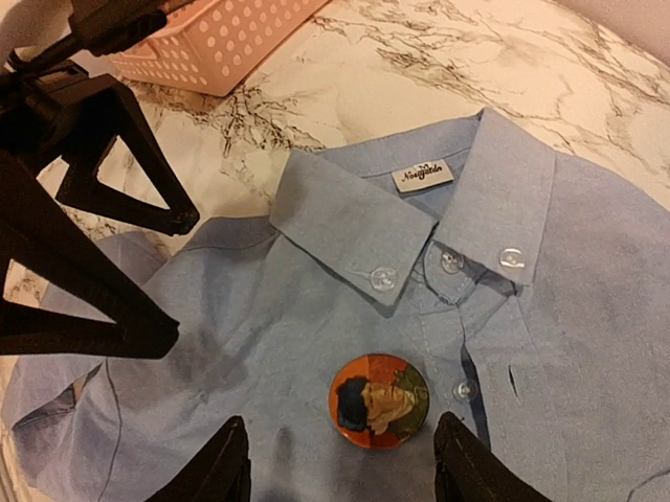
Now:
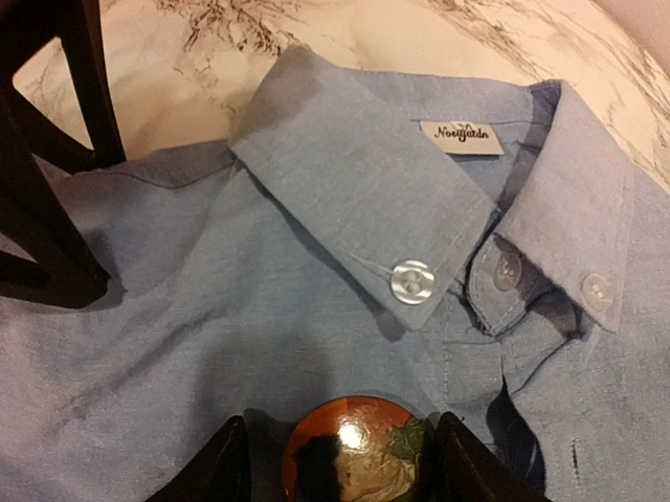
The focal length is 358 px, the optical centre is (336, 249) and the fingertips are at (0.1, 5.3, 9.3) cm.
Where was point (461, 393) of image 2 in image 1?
[437, 344]
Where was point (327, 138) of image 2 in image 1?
[324, 206]
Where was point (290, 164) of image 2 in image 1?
[306, 226]
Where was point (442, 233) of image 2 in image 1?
[399, 246]
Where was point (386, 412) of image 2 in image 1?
[391, 362]
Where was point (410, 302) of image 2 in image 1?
[382, 290]
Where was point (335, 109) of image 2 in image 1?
[326, 187]
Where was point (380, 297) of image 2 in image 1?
[367, 291]
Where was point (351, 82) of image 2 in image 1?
[332, 167]
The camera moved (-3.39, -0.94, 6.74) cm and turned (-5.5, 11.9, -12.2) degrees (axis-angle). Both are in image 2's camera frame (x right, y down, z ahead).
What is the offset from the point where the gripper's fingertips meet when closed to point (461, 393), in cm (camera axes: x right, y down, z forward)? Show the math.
In image 1: (437, 344)
Lens distortion: noticeable, but triangulation still works here
Without the rotation = (437, 344) rotated by (5.5, -11.9, 12.2) degrees = (342, 316)
Shift in x = 342 - 461 = -119 px
Pixels from centre = 342 - 336 = 6 px
Depth = (focal length · move right - pixels from centre · move ahead) / shift = (358 · (-3.39) - 6 · 6.74) / (-119) = (-1213.62 - 40.44) / (-119) = -1254.06 / (-119) = 10.5 cm
Right of the camera ≈ 4.0 cm
Down from the camera ≈ 4.7 cm
Offset = (right, down, depth) - fingertips = (4.0, 4.7, 10.5) - (0.1, 5.3, 9.3) = (3.9, -0.6, 1.2) cm
Between the fingers? maybe
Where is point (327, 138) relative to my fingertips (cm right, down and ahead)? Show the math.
In image 1: (324, 206)
Lens distortion: small
Without the rotation = (324, 206) rotated by (5.5, -11.9, 12.2) degrees = (261, 159)
Shift in x = 261 - 327 = -66 px
Pixels from centre = 261 - 336 = -75 px
Depth = (focal length · move right - pixels from centre · move ahead) / shift = (358 · (-3.39) - (-75) · 6.74) / (-66) = (-1213.62 - (-505.5)) / (-66) = -708.12 / (-66) = 10.7 cm
Right of the camera = (x - centre x) · depth / focal length = (327 - 336) · 10.7 / 358 = -0.3 cm
Down from the camera = (y - centre y) · depth / focal length = (138 - 249) · 10.7 / 358 = -3.3 cm
Offset = (right, down, depth) - fingertips = (-0.3, -3.3, 10.7) - (0.1, 5.3, 9.3) = (-0.4, -8.6, 1.4) cm
Between the fingers? no
